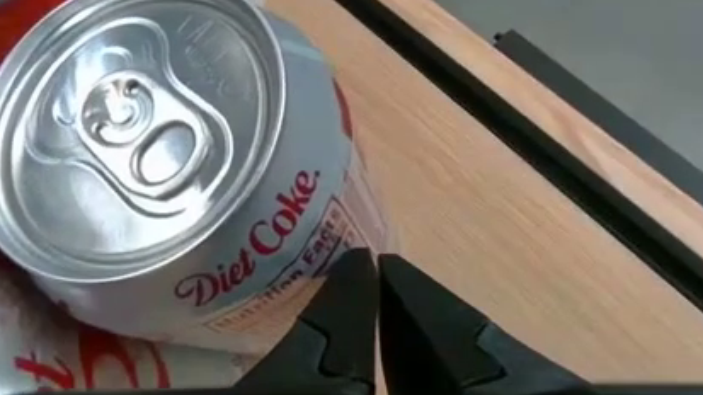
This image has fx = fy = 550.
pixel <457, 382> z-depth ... 6cm
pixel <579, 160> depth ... 21cm
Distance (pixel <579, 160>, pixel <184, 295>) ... 17cm
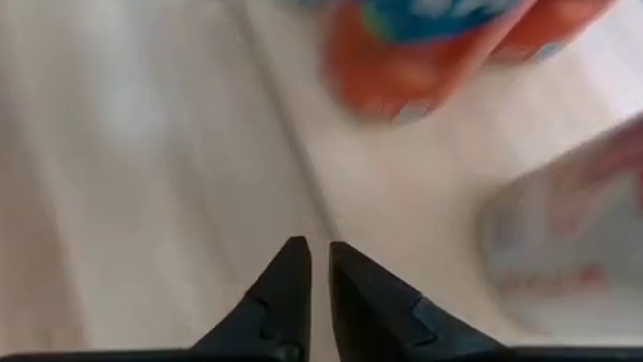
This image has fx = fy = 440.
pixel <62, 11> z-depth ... 24cm
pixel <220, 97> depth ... 24cm
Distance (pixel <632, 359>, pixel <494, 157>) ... 17cm
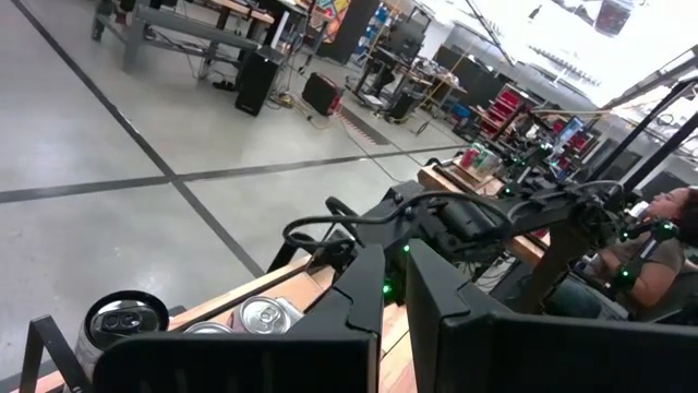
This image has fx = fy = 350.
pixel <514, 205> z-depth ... 45cm
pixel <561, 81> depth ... 491cm
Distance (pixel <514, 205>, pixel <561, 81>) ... 549cm
